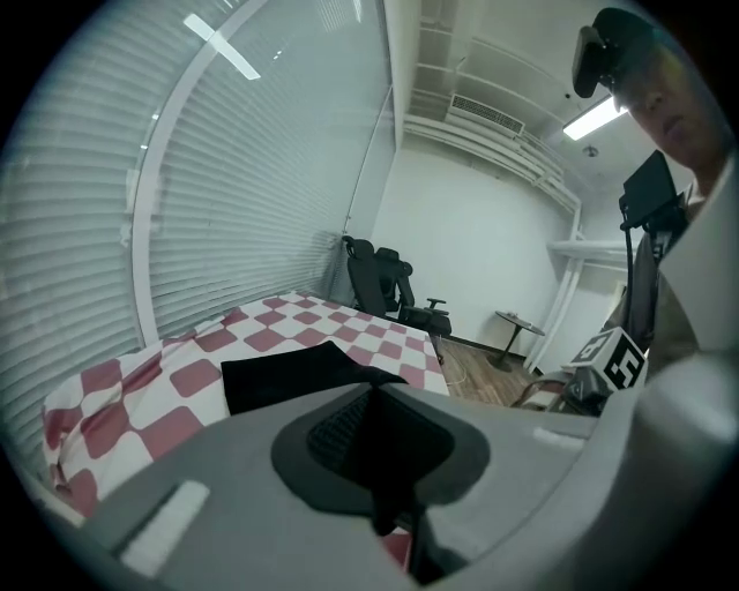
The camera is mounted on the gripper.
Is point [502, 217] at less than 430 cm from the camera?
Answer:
yep
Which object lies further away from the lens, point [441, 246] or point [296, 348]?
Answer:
point [441, 246]
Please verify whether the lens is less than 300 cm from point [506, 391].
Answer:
yep
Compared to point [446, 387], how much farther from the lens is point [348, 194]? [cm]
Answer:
63
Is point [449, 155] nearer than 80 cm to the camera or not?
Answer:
nope
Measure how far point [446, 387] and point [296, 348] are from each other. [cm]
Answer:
37
